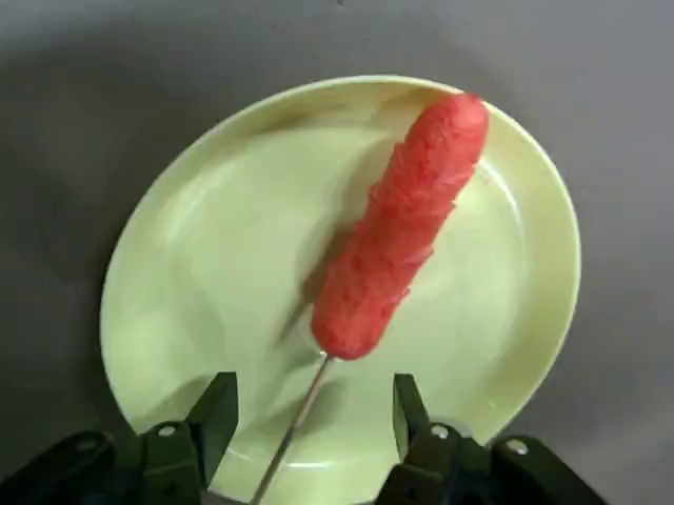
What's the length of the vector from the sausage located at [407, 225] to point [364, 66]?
Measured in 3D, the distance from the sausage located at [407, 225] to point [364, 66] is 58 mm.
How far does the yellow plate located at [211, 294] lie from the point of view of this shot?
The yellow plate located at [211, 294] is at a depth of 145 mm.
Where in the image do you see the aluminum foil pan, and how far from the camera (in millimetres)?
I can't tell, because I don't see any aluminum foil pan.
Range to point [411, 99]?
The distance from the camera to point [411, 99] is 129 mm.
